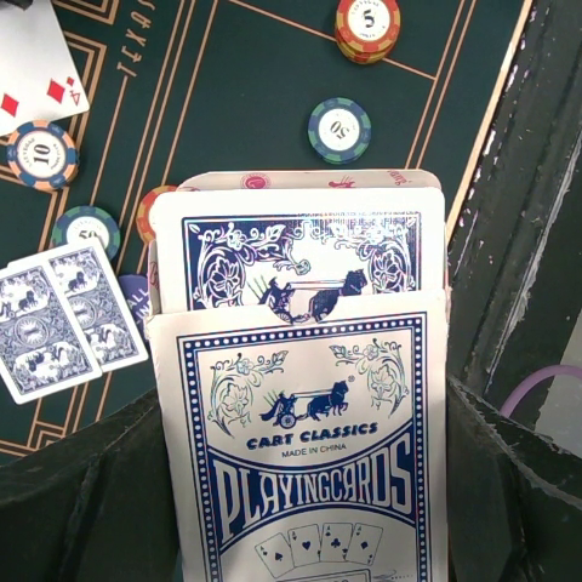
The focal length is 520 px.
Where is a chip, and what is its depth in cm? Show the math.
Position in the image: (43, 148)
Edges: (16, 130), (68, 182)
Size in pixels = sqrt((68 - 16)^2 + (182 - 130)^2) = 74 px
Real size ≈ 4.2 cm
Depth = focal length * real size / size in pixels = 520 * 4.2 / 74 = 29.5 cm
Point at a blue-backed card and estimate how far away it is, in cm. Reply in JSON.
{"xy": [13, 300], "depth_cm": 33.5}
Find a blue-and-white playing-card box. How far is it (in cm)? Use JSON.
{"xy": [303, 405], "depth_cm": 11.5}
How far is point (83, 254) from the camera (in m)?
0.330
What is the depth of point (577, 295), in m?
0.383
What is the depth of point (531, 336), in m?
0.384
